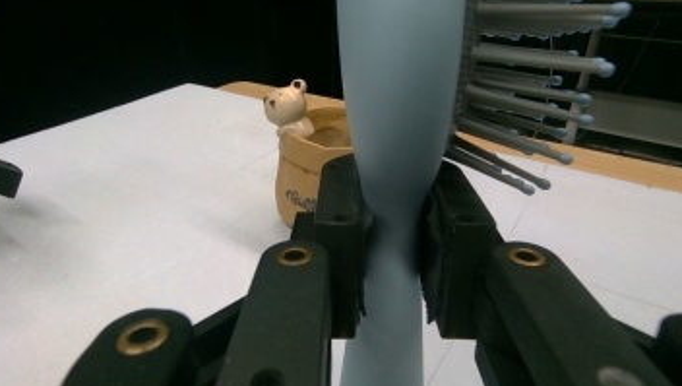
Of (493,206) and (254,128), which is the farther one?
(254,128)

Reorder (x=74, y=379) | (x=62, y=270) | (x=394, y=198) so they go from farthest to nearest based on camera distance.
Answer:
(x=62, y=270)
(x=394, y=198)
(x=74, y=379)

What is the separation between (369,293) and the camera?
95 millimetres

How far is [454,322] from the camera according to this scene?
0.082 m

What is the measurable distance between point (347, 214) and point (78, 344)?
218 mm

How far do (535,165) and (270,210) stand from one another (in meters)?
0.241

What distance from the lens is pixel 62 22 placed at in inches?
41.40

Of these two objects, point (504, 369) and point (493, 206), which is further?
point (493, 206)

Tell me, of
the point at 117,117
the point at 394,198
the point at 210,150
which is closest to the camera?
the point at 394,198

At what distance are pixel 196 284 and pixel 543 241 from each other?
231mm

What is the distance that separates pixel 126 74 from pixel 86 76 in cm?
11.6

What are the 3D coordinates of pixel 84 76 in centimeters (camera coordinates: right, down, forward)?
(-68.9, -31.3, 113.8)

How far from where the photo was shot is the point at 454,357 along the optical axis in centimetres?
21.1

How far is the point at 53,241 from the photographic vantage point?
30.8cm

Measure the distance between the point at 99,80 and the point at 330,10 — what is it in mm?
703

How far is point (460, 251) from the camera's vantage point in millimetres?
77

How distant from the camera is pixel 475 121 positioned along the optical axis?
0.354 feet

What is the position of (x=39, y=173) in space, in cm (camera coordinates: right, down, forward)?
(-28.1, -1.8, 40.0)

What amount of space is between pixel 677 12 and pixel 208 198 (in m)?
0.972

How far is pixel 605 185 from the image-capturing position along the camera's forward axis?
346 mm

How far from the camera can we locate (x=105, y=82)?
1.191m

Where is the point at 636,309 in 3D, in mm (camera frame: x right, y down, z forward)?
(166, 65, 232)

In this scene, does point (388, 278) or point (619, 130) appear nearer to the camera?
point (388, 278)
